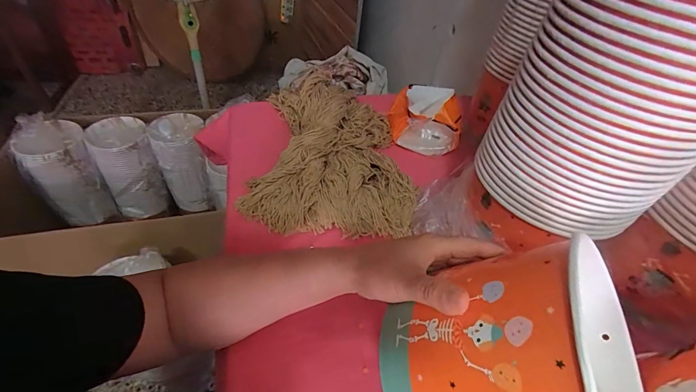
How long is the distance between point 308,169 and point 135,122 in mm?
874

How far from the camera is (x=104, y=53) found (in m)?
2.051

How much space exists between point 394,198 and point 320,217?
0.394 ft

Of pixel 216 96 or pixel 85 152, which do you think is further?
pixel 216 96

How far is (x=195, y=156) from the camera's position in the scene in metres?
1.080

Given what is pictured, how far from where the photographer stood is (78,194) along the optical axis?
108.8 centimetres

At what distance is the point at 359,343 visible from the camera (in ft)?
1.184

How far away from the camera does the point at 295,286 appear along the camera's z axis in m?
0.292

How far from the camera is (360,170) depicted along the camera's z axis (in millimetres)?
479

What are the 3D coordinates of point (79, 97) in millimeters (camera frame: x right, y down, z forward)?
(-1612, -592, 2040)

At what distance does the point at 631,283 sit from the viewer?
389 mm

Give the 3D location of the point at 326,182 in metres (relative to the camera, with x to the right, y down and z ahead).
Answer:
(-0.030, -0.019, 0.467)

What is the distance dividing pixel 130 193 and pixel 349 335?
1069 millimetres

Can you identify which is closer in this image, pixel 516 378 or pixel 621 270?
pixel 516 378

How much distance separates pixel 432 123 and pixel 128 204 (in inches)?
42.18

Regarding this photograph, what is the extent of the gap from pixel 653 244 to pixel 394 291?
1.001 feet

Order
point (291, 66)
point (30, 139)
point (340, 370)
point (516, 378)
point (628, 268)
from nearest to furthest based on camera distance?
point (516, 378) < point (340, 370) < point (628, 268) < point (30, 139) < point (291, 66)

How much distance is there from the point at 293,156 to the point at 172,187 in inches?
33.24

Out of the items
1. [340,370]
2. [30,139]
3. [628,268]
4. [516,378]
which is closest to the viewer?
[516,378]

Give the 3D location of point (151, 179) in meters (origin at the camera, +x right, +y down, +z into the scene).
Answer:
(-0.649, -0.055, 1.122)

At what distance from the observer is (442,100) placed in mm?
576

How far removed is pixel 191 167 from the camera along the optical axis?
111.1 cm

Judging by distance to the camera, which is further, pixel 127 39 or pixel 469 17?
pixel 127 39
